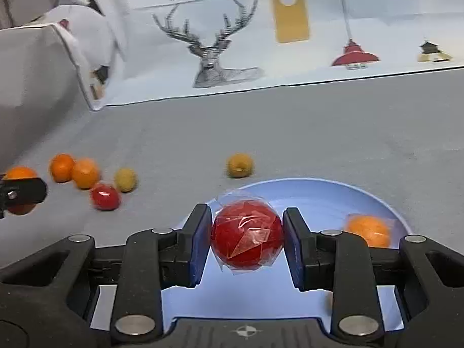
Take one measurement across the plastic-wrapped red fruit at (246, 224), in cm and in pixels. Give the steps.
Physical span ≈ 2.7 cm
Endpoints: (246, 199), (246, 270)
Apparent span = 270 - 199 = 71 px
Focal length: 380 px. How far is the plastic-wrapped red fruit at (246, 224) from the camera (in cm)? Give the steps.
Depth = focal length * physical span / apparent span = 380 * 2.7 / 71 = 14.5 cm
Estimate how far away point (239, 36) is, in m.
0.690
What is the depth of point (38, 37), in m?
0.527
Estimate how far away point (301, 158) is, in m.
0.418
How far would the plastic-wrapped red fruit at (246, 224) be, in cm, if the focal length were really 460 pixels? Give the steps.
Depth = focal length * physical span / apparent span = 460 * 2.7 / 71 = 17.5 cm
